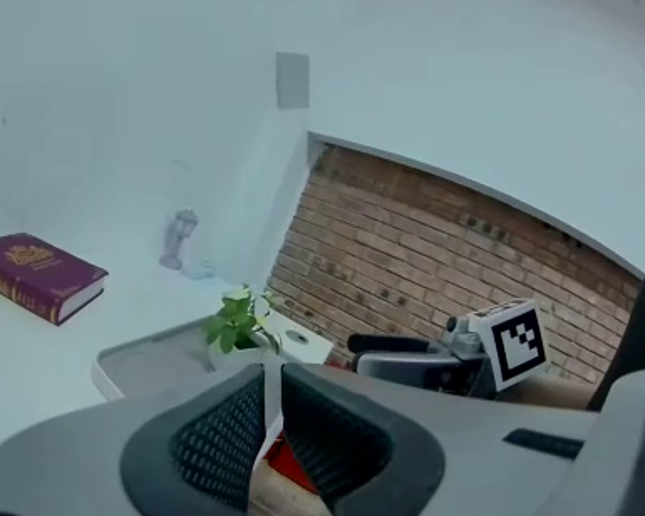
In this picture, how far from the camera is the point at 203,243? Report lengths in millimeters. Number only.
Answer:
850
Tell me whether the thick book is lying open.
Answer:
No, it's closed.
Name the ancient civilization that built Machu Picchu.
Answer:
Machu Picchu was built by the Inca.
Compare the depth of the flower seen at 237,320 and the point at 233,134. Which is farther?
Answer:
point at 233,134
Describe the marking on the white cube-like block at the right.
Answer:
It has a black square marker with a blocky white pattern inside it.
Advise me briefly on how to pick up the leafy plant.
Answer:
Grip the pot, not the leaves.
